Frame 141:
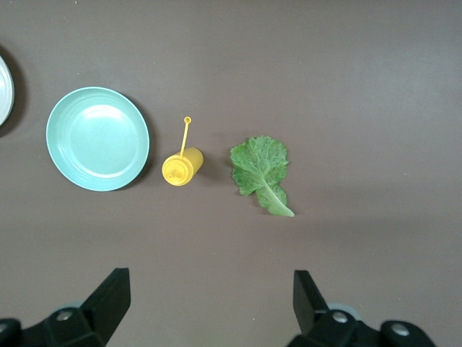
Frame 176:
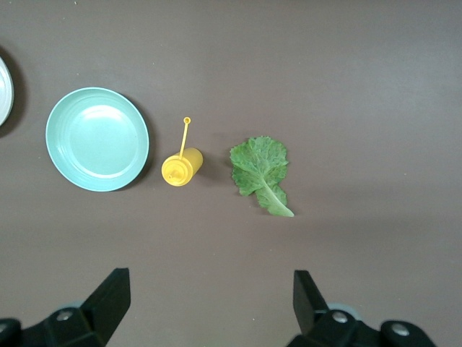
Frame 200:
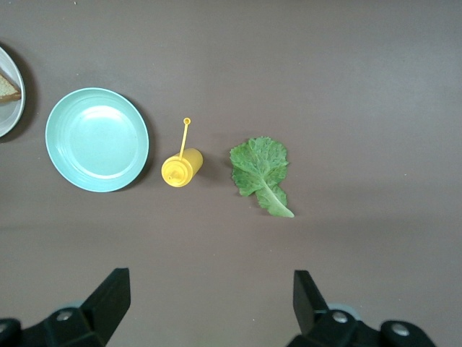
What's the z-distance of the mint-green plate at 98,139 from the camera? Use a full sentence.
The mint-green plate at 98,139 lies at roughly 0.549 metres from the camera.
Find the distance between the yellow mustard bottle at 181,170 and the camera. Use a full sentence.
Relative to the camera, the yellow mustard bottle at 181,170 sits at a depth of 0.410 metres.
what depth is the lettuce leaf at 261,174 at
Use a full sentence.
The scene depth at the lettuce leaf at 261,174 is 0.541 metres.
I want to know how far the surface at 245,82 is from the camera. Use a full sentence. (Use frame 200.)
Looking through the camera, the surface at 245,82 is about 0.533 metres away.
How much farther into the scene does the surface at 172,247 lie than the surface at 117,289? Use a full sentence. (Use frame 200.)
From the viewpoint, the surface at 172,247 is farther than the surface at 117,289 by approximately 0.460 metres.
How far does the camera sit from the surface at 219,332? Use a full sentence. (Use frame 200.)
The scene depth at the surface at 219,332 is 0.629 metres.
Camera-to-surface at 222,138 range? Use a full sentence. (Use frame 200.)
Judging by eye, the surface at 222,138 is 0.552 metres from the camera.
